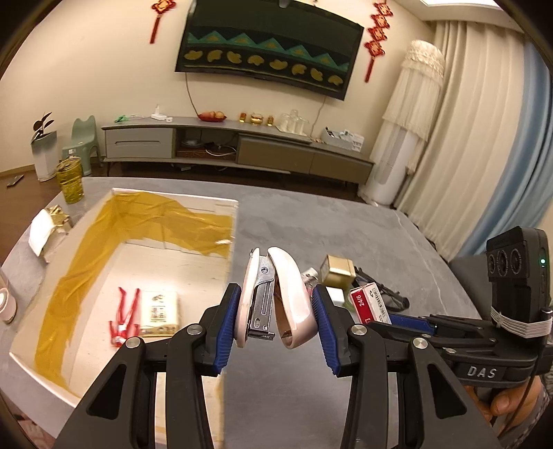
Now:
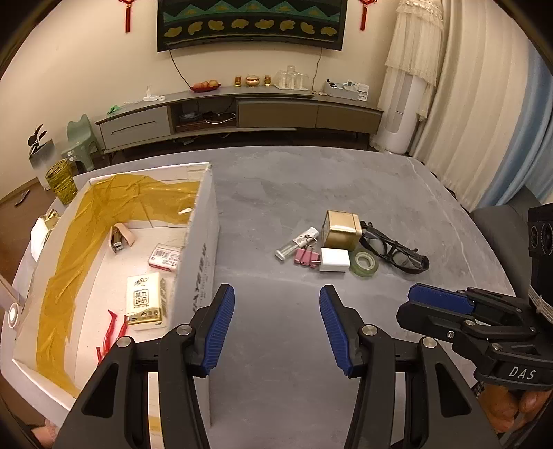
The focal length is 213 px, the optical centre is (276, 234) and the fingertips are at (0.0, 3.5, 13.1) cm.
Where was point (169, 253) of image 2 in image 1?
[183, 276]
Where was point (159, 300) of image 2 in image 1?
[177, 318]
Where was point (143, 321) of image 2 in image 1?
[159, 335]
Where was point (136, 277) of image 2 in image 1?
[152, 293]
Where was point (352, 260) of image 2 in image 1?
[345, 298]
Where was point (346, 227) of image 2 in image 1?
[343, 270]
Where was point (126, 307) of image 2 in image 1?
[141, 320]
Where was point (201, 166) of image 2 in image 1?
[229, 203]
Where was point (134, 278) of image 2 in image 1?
[150, 294]
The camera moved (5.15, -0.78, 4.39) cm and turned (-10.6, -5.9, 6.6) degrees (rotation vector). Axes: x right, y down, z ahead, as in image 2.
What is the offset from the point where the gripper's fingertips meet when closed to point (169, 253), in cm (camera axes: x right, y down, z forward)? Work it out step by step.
Match in image 1: (183, 276)
Lens distortion: too large to triangulate
Estimated depth ≈ 28.5 cm
Right of the camera ≈ -15.8 cm
Down from the camera ≈ 2.7 cm
From the fingertips = (right, down, depth) − fingertips = (-15.8, 2.7, 28.5) − (0.0, 3.5, 13.1) = (-15.8, -0.8, 15.4) cm
If I closed now, would that point be between the fingertips? no
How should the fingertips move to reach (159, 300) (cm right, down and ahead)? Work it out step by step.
Match in image 1: (177, 318)
Lens distortion: too large to triangulate
Estimated depth ≈ 23.0 cm
Right of the camera ≈ -14.7 cm
Down from the camera ≈ 8.3 cm
From the fingertips = (right, down, depth) − fingertips = (-14.7, 8.3, 23.0) − (0.0, 3.5, 13.1) = (-14.7, 4.8, 9.9) cm
If I closed now, would that point be between the fingertips? no
